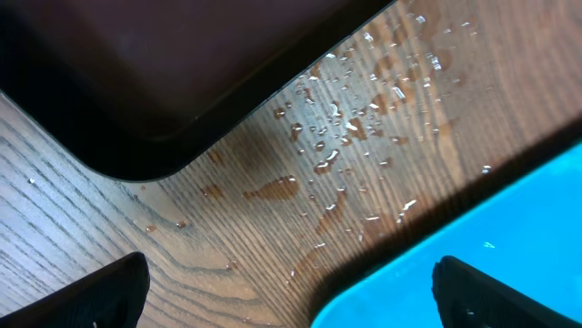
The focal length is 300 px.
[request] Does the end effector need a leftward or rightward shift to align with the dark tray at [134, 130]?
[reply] Left, I think.
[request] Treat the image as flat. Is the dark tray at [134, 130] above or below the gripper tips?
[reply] In the image, the dark tray at [134, 130] is above the gripper tips.
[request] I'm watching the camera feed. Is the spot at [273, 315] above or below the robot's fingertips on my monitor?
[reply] The spot at [273, 315] appears below the robot's fingertips in the image.
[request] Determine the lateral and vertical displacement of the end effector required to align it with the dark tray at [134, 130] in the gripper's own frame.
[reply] You'd move 7.4 centimetres to the left and 2.5 centimetres up.
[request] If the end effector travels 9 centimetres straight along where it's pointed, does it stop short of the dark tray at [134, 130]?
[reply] No.
